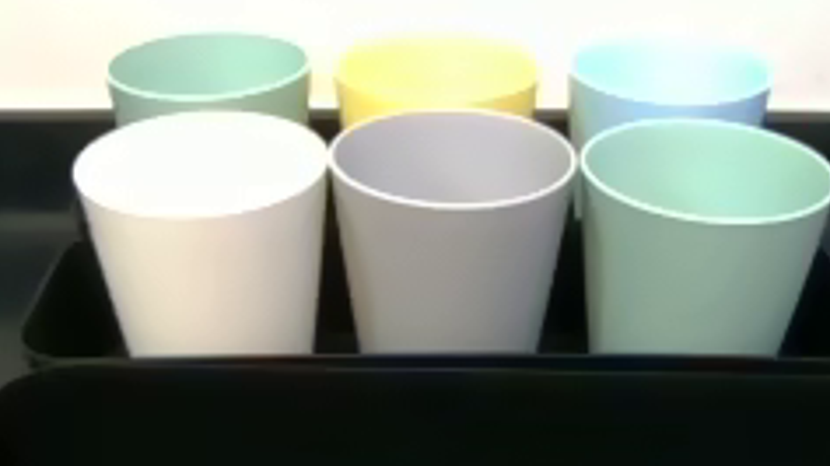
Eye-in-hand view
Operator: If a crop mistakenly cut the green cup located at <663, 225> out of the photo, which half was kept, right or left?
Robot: Left
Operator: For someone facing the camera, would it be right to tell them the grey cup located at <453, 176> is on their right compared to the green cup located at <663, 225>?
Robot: Yes
